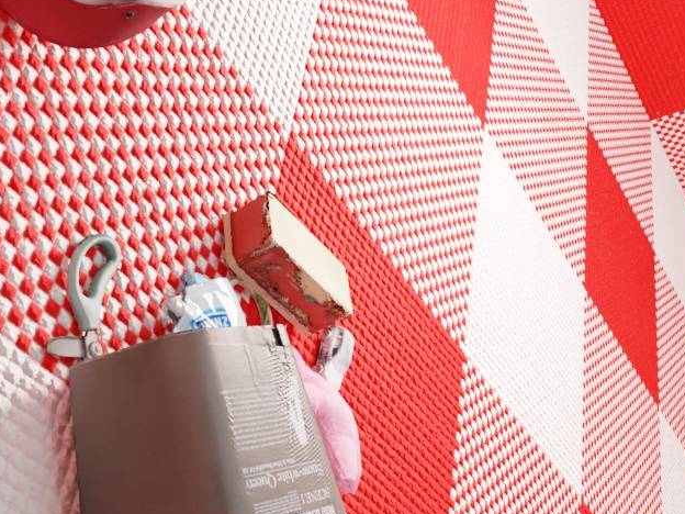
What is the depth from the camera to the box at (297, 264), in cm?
112.1
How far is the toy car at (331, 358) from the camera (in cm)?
121.1
